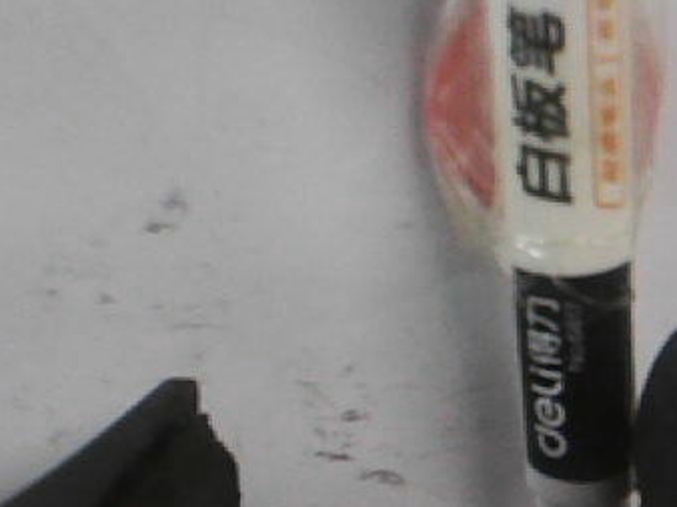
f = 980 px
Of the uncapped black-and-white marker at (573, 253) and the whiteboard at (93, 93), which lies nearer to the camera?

uncapped black-and-white marker

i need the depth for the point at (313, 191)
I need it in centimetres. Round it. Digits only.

14

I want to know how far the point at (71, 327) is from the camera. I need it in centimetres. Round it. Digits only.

15

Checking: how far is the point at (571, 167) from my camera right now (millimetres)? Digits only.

109

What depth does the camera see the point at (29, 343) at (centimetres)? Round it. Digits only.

15

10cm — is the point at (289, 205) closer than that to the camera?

Nope.

